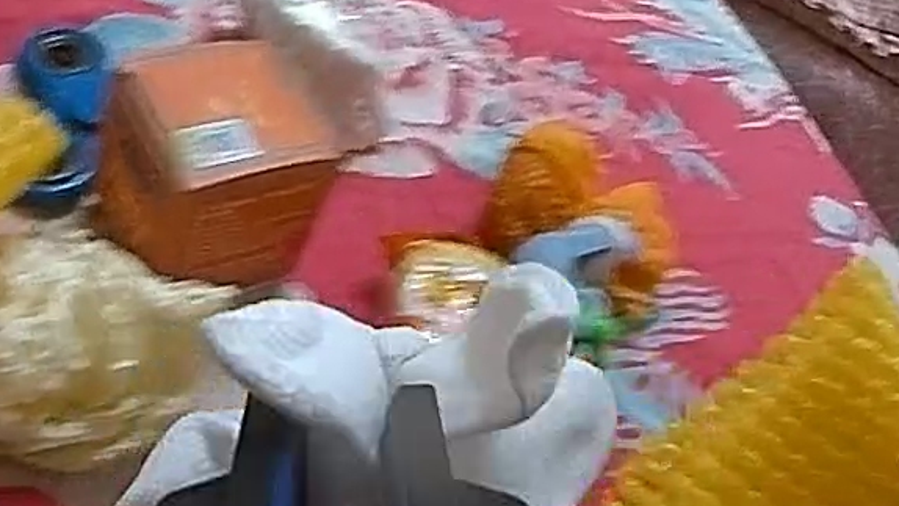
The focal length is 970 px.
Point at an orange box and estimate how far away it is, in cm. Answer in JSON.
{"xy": [223, 162], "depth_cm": 21.3}
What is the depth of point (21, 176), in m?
0.194
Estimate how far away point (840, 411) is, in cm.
16.5
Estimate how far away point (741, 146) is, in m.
0.380
